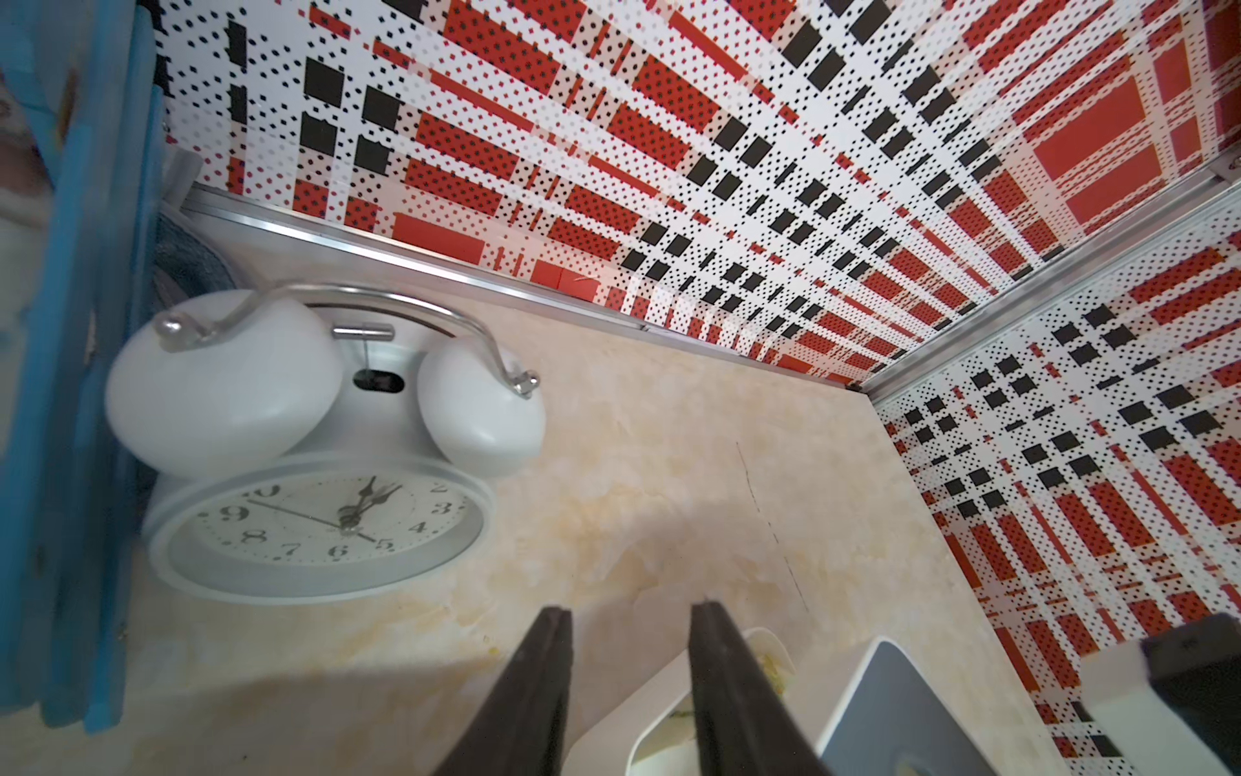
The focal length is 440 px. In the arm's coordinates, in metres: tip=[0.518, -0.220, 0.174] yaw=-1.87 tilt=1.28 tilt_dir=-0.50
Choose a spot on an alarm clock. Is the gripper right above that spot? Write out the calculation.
Alarm clock: pixel (315, 524)
Going straight down, the gripper lands at: (429, 725)
Gap right in the picture ≈ -0.070 m
Gap up in the picture ≈ 0.046 m
Picture right, in the arm's axes = (cos(yaw), sin(yaw)) = (cos(-1.87), sin(-1.87)) = (-0.295, -0.956)
Picture up, in the arm's axes = (-sin(yaw), cos(yaw)) = (0.956, -0.295)
Move = gap right × picture right + gap up × picture up = -0.070 × (-0.295, -0.956) + 0.046 × (0.956, -0.295) = (0.065, 0.053) m
New position = tip + move = (0.518, -0.220) + (0.065, 0.053) = (0.583, -0.167) m
Length of the move = √(0.065² + 0.053²) = 0.084 m
Lined up (within 0.02 m)? 0.084 ≥ 0.02, so no
